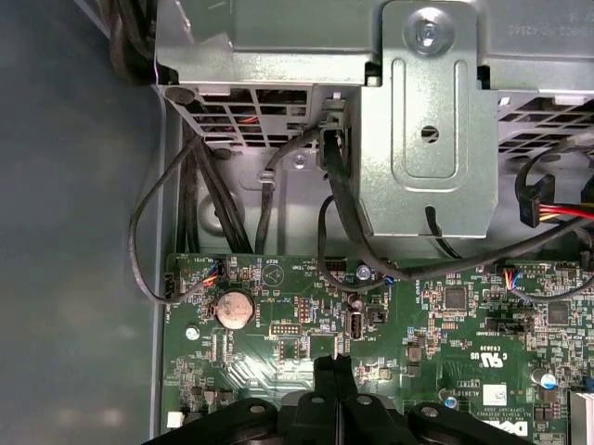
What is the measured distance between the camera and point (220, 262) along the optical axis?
0.19m

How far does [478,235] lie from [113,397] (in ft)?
0.52

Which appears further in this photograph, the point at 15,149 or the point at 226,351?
the point at 226,351

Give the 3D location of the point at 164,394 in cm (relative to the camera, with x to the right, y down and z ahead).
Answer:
(-7.2, 9.1, 20.2)

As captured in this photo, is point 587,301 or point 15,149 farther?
point 587,301

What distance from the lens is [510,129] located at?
0.17m

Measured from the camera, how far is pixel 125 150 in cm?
15.9

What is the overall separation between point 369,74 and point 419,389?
167 millimetres

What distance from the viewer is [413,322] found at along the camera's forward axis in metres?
0.20

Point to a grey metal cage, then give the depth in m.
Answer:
(427,139), 0.126 m

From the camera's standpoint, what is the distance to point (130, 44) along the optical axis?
13.7 cm

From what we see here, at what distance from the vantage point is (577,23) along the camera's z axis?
12.9 centimetres

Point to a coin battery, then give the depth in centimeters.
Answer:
(233, 309), 19.9 centimeters

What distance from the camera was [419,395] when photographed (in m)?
0.20

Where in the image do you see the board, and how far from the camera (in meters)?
(446, 324), 0.204 meters

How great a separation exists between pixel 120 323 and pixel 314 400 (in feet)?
0.32

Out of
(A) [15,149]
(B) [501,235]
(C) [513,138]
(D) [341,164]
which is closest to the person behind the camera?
(A) [15,149]

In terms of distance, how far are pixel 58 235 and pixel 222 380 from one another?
0.12 metres

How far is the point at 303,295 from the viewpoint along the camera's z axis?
20.5 cm

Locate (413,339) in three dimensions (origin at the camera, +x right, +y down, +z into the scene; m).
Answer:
(0.066, 0.061, 0.204)
